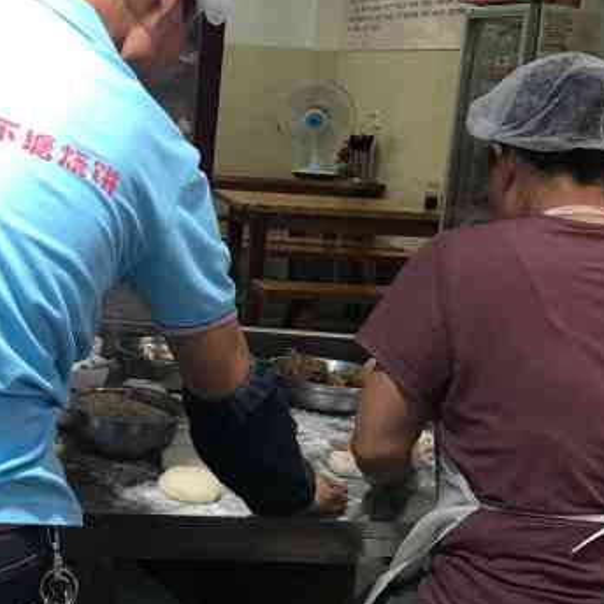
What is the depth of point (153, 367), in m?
2.814
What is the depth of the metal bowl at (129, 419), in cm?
234.4
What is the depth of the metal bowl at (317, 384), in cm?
274.6
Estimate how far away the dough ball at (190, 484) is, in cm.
219.7
